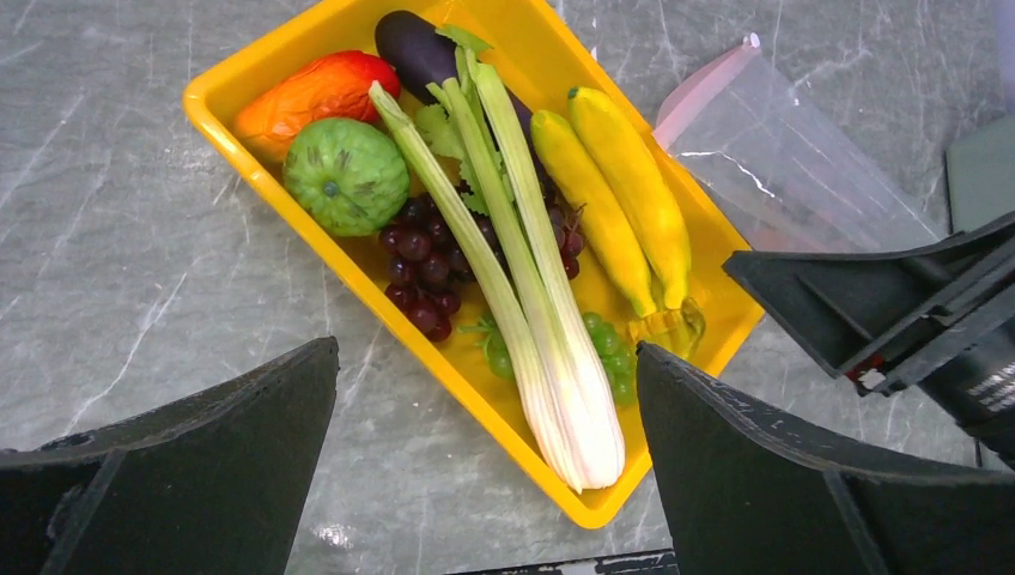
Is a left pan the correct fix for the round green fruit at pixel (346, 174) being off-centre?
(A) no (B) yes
B
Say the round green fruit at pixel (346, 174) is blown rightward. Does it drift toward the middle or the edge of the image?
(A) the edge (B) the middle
B
